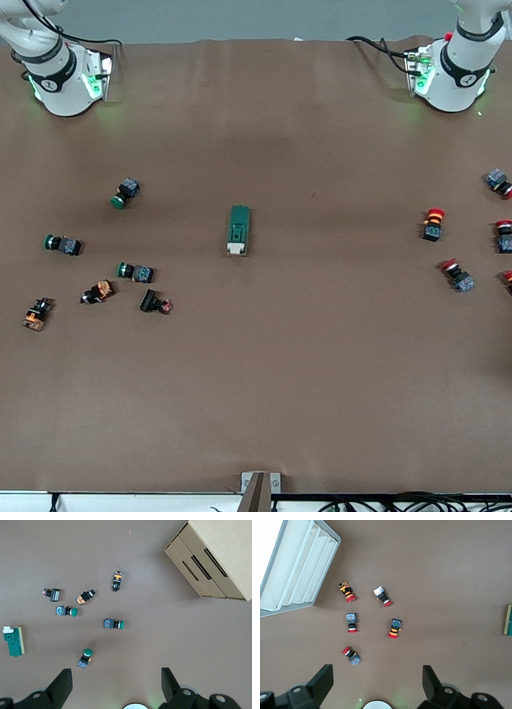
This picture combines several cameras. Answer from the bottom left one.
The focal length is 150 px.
The straight-line distance between the load switch at 13,640 and the green pushbuttons at 114,624 is 41.7 cm.
End to end, the load switch at 13,640 spans about 12.5 cm.
